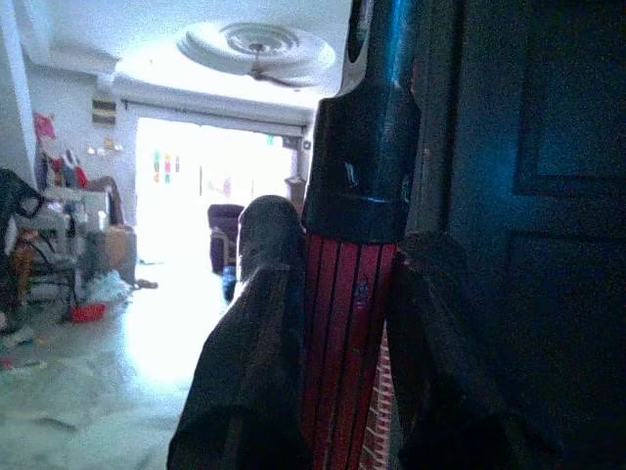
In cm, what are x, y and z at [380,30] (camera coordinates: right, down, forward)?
(1.2, -3.9, 7.6)

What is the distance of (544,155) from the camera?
73.1 centimetres

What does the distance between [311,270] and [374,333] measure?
0.070 feet

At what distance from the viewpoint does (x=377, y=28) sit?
7.6cm

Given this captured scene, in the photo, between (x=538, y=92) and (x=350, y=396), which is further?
(x=538, y=92)

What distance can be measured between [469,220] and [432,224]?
0.074m

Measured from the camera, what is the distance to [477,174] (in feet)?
2.451

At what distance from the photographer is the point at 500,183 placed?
0.746 meters

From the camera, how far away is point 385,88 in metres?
0.079

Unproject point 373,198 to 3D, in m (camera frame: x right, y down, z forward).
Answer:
(0.012, -0.007, 0.082)

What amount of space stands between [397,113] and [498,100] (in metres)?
0.745

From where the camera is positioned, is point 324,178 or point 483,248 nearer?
point 324,178

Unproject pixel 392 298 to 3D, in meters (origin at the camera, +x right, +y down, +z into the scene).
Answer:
(0.017, 0.015, 0.089)

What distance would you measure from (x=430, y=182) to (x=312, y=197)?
694 millimetres

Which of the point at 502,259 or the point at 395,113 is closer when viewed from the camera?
the point at 395,113

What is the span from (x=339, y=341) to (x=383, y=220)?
0.028m

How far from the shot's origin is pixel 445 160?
736 mm

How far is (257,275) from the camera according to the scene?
0.248 feet

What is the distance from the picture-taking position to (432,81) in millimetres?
714

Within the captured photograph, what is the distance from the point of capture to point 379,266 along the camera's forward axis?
0.086 meters
